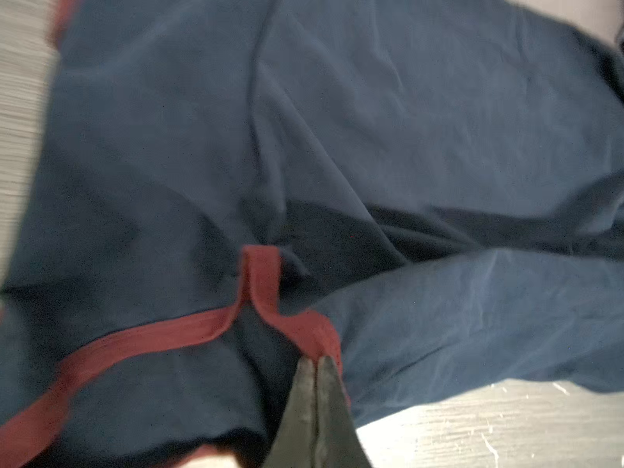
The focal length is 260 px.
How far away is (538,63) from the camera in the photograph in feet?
0.895

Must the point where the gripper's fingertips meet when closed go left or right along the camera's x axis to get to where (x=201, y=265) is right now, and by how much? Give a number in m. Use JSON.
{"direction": "left", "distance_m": 0.071}

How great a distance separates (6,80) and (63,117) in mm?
42

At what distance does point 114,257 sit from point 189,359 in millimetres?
75

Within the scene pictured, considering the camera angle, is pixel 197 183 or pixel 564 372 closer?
pixel 197 183

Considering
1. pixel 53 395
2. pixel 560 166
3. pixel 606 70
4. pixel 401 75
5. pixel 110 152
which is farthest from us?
pixel 606 70

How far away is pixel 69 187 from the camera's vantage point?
162 millimetres

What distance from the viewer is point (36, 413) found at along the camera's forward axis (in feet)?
0.452

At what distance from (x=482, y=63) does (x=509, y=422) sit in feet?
1.018

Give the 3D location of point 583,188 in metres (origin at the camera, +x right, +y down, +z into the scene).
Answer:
(0.274, -0.043, 0.263)

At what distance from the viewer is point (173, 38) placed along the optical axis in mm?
180

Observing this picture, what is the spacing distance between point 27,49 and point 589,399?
0.532m

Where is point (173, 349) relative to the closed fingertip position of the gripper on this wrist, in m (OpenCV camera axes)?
(-0.085, 0.019, 0.068)

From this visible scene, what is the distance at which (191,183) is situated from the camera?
0.575 ft

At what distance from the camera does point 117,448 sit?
0.151 meters

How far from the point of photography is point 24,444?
0.437ft

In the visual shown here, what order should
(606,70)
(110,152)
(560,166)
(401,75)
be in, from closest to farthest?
(110,152), (401,75), (560,166), (606,70)

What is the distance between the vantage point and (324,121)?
0.201 m

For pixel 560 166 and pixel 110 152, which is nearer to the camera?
pixel 110 152

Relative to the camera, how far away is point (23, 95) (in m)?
0.166

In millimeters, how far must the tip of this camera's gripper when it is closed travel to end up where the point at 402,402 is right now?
138

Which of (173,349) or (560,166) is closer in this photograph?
(173,349)

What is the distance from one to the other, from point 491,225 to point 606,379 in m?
0.176

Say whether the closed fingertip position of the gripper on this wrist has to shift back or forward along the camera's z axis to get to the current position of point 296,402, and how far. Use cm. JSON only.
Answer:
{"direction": "back", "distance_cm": 2.4}

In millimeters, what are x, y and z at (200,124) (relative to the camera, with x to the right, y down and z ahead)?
(-78, -71, 180)

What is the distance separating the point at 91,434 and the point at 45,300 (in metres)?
0.076

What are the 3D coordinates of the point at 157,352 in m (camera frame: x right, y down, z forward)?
(-0.095, 0.068, 0.163)
